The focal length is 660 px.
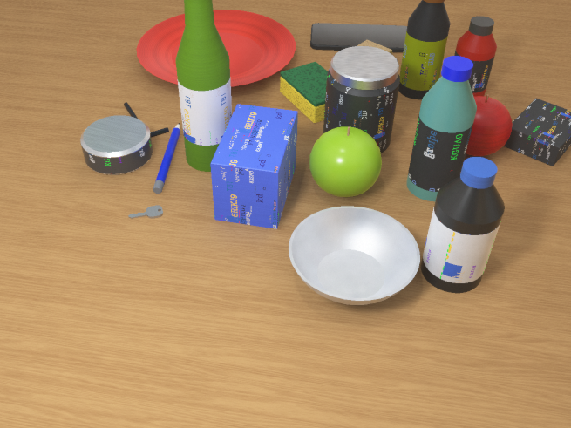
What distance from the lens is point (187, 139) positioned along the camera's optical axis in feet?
2.561

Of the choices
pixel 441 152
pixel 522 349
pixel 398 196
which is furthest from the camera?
pixel 398 196

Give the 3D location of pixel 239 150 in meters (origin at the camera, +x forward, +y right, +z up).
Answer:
(0.700, -0.049, 0.068)

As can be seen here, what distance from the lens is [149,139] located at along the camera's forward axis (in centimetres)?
80.1

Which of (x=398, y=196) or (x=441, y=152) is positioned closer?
(x=441, y=152)

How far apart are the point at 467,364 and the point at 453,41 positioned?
612 millimetres

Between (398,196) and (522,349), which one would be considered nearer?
(522,349)

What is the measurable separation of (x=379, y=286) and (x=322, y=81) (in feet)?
1.131

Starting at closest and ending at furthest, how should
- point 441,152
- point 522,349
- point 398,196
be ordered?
point 522,349 → point 441,152 → point 398,196

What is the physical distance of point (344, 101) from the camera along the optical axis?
0.769 metres

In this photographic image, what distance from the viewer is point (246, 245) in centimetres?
71.1

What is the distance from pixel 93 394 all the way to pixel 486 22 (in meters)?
0.662

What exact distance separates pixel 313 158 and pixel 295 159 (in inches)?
2.17

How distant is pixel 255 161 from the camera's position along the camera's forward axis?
0.686 meters

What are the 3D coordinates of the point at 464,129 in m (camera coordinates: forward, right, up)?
(0.704, 0.189, 0.090)

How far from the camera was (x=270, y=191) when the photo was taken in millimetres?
694

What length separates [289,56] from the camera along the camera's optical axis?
973 millimetres

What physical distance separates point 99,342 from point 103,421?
0.276ft

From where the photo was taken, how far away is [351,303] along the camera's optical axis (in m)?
0.619

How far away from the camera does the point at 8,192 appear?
76.8 cm

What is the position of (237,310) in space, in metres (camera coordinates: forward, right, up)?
(0.645, -0.047, -0.095)

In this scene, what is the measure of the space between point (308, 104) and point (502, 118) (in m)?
0.244
